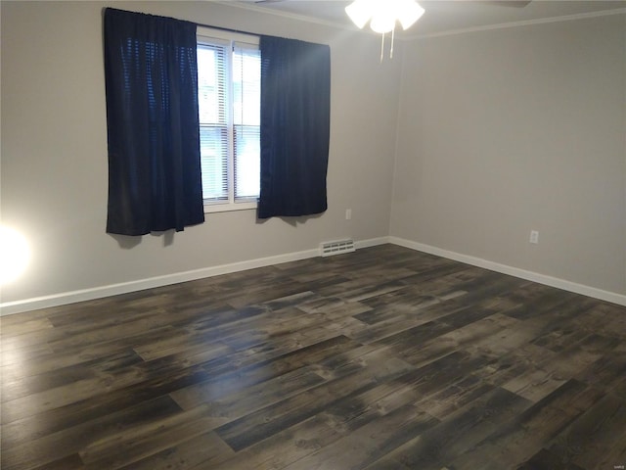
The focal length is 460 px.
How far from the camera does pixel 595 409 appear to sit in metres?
2.43

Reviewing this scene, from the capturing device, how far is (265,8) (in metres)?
3.98

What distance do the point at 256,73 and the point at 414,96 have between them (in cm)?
200

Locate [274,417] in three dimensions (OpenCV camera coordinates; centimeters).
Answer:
(-19, 91, 227)

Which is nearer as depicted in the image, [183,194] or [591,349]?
[591,349]

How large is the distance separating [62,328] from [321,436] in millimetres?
2004

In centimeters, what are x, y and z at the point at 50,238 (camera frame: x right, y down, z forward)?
(-192, 3, 334)

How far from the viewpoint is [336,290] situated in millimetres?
4020

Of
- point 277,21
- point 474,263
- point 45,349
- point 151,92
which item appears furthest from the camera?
point 474,263

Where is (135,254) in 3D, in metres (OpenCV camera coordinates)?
(-1.46, 0.16, 3.75)

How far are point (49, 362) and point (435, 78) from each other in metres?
4.45

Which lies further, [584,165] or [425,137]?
[425,137]

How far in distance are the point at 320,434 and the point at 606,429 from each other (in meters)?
1.44

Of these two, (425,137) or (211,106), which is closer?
(211,106)

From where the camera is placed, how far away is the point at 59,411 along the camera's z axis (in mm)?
2250

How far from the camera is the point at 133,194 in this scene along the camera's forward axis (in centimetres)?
356

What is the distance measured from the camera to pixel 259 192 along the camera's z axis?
14.4ft

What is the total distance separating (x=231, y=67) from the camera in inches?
157

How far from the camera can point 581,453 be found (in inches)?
82.9

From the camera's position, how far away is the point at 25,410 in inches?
88.5

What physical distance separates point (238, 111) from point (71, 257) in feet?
6.08

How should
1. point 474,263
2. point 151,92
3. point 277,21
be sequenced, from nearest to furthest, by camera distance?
1. point 151,92
2. point 277,21
3. point 474,263

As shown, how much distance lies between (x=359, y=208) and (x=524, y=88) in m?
2.06
